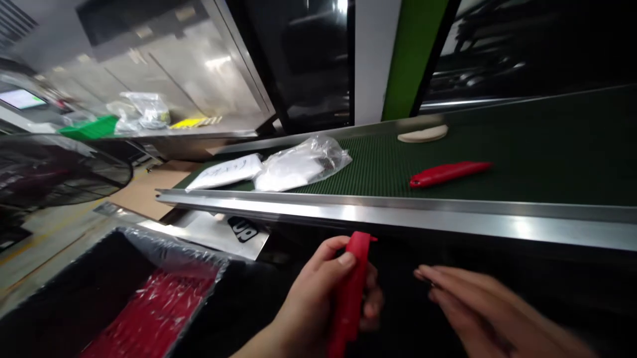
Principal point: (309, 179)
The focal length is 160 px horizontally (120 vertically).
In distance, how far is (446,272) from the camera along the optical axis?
130mm

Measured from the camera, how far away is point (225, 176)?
1.590 ft

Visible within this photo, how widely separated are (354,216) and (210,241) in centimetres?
63.3

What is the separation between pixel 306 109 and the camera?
2.699 feet

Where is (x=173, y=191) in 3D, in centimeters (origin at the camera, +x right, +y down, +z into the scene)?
(-49.8, 5.8, 58.1)

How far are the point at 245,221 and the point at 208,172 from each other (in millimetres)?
290

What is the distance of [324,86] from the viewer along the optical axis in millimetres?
1041

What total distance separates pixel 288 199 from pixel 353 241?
192mm

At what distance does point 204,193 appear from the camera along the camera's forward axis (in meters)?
0.45

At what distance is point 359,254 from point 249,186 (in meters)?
0.37

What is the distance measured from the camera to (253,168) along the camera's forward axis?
1.569 feet

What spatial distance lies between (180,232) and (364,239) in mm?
849

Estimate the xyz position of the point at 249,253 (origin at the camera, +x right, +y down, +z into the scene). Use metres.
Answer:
(-0.207, 0.338, 0.547)

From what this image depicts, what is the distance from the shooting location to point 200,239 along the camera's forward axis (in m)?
0.64

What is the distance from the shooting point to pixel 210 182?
1.556 feet

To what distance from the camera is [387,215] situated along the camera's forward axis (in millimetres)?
253

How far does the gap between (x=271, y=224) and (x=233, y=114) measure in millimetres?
549

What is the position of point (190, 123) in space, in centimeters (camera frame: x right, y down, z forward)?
(-46.5, -29.6, 61.9)
